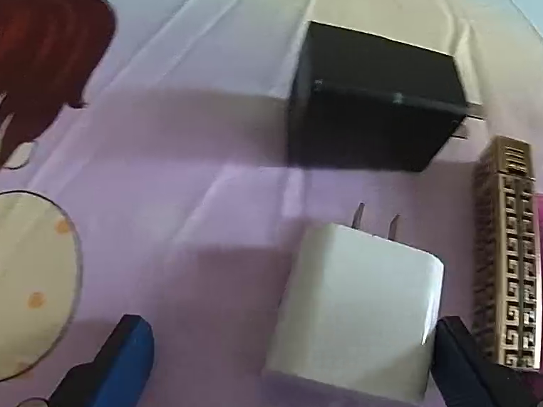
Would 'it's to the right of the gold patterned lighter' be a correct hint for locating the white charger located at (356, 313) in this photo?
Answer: No.
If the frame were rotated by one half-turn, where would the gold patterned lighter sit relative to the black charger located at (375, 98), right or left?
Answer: Left.
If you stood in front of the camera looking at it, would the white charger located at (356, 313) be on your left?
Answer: Yes.
